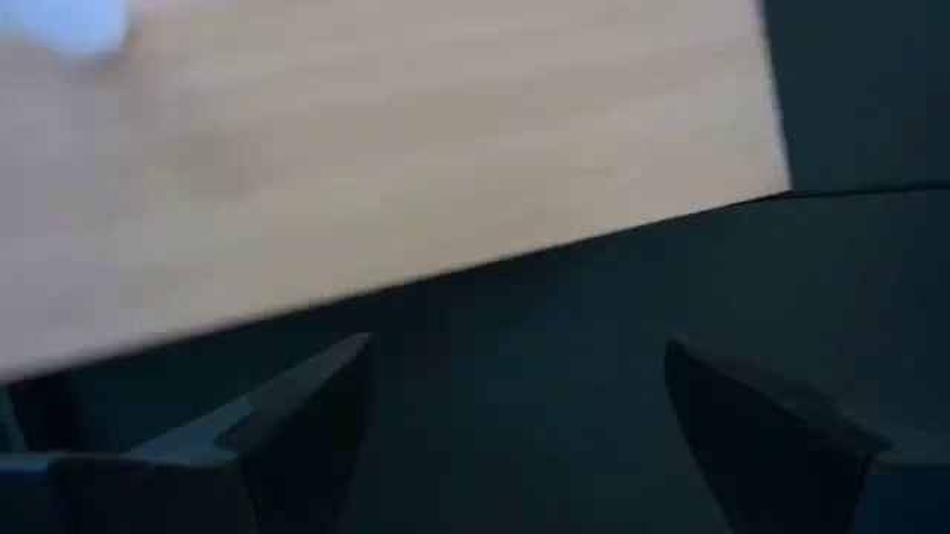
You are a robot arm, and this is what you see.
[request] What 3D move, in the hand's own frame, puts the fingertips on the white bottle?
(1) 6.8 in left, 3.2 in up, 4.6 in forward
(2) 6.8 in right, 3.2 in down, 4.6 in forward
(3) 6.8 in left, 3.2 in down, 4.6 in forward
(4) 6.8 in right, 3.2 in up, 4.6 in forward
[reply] 1
